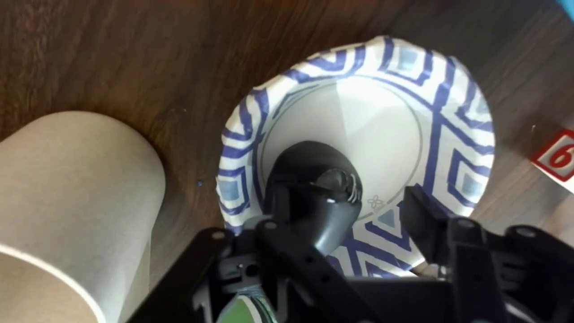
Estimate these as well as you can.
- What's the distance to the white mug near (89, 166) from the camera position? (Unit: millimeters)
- Around 137 mm
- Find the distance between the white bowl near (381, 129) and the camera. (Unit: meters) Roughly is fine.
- Around 0.19 m
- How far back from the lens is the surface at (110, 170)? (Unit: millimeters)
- Around 145 mm
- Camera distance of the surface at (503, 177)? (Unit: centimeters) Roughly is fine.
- Around 23 cm
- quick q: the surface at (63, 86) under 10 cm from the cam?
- No
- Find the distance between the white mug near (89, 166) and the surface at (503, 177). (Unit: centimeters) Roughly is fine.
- Around 25 cm
